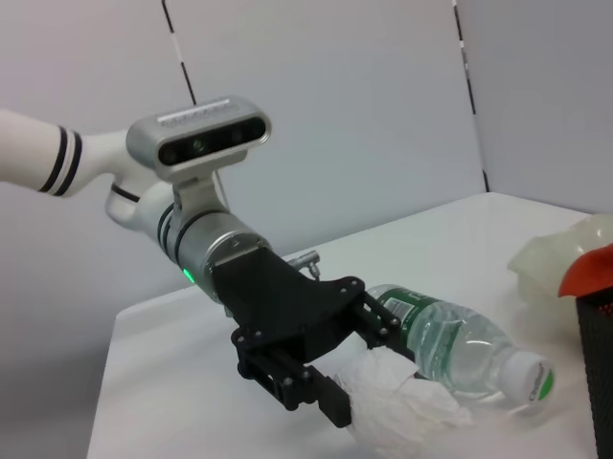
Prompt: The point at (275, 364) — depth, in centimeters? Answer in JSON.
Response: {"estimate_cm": 31.8}

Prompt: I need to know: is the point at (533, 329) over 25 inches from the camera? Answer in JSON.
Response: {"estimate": false}

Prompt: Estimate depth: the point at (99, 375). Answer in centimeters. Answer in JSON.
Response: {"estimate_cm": 85.9}

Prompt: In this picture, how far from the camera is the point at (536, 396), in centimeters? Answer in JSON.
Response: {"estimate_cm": 36.7}

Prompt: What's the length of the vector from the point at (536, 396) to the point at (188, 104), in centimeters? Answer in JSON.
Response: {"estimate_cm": 61.2}

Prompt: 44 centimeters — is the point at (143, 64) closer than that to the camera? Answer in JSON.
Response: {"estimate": false}

